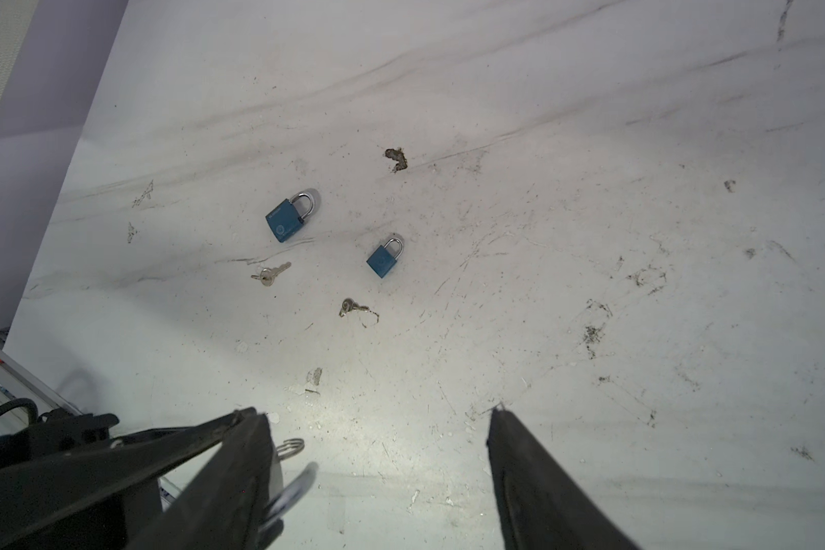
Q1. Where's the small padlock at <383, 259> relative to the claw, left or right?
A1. right

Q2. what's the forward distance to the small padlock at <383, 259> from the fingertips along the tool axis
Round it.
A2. ~10 in

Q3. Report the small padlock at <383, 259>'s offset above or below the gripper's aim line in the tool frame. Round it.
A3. 4 in down

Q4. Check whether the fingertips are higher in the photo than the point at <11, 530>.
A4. yes

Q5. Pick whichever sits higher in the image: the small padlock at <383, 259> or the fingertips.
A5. the small padlock at <383, 259>

